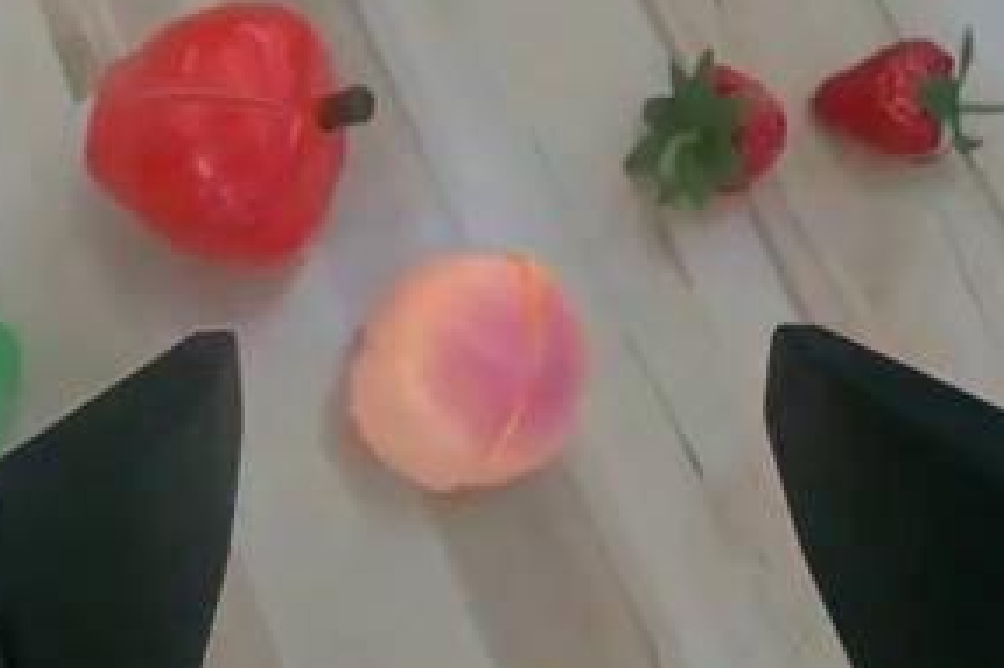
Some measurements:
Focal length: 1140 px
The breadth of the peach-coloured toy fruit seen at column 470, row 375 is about 5.1 cm.
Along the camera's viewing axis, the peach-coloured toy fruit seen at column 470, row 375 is 24.1 cm out.
